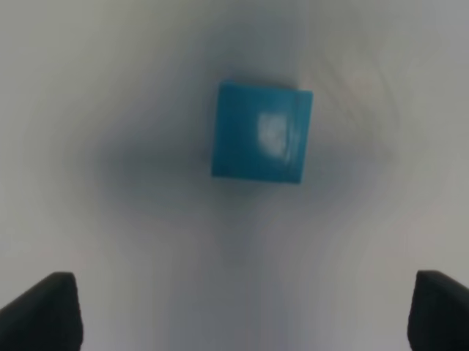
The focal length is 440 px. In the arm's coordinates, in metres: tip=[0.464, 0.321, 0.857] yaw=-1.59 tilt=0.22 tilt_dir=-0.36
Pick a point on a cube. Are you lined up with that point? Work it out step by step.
Cube: at (261, 132)
Spot straight below the gripper: (227, 192)
Gap right in the image ≈ 0.013 m
Gap up in the image ≈ 0.035 m
Image right, in the arm's axes = (cos(yaw), sin(yaw)) = (cos(-1.59), sin(-1.59)) = (-0.019, -1.000)
Image up, in the arm's axes = (-sin(yaw), cos(yaw)) = (1.000, -0.019)
Move = gap right × image right + gap up × image up = 0.013 × (-0.019, -1.000) + 0.035 × (1.000, -0.019) = (0.035, -0.014) m
Goal = tip + move = (0.464, 0.321) + (0.035, -0.014) = (0.499, 0.307) m
Distance to move = √(0.035² + (-0.014)²) = 0.038 m
Lined up (within 0.02 m)? 0.038 ≥ 0.02, so no
